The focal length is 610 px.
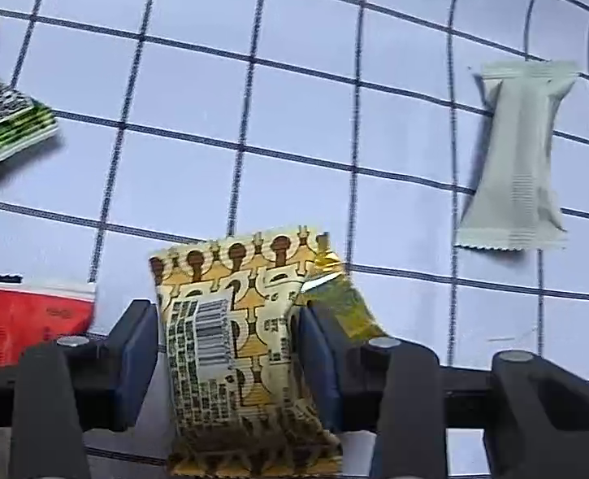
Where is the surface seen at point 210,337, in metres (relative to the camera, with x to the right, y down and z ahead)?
(-0.021, 0.025, 0.149)

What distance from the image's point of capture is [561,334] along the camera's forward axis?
0.732 feet

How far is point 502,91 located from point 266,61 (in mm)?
94

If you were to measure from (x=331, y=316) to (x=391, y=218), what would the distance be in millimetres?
85

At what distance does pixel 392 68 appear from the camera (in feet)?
0.75

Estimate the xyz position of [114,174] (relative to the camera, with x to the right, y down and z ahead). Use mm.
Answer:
(-58, -21, 190)

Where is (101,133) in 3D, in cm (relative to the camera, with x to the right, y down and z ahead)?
(-6.4, -3.5, 19.2)

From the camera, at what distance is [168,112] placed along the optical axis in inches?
7.88

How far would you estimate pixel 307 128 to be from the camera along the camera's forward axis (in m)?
0.21

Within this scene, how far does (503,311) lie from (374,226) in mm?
60

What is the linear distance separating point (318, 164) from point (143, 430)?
4.19 inches

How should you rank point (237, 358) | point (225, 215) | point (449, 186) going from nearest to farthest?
point (237, 358) → point (225, 215) → point (449, 186)

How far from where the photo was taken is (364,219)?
0.21m

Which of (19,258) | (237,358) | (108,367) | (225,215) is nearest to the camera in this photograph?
(108,367)

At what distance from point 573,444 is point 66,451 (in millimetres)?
64

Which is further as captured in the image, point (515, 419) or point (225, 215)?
point (225, 215)

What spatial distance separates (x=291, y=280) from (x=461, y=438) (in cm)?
9.6

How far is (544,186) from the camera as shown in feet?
0.67

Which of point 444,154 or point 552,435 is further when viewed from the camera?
point 444,154

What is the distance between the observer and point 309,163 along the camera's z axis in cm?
21.0

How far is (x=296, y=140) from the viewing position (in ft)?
0.69

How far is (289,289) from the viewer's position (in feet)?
0.51

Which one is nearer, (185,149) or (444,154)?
(185,149)
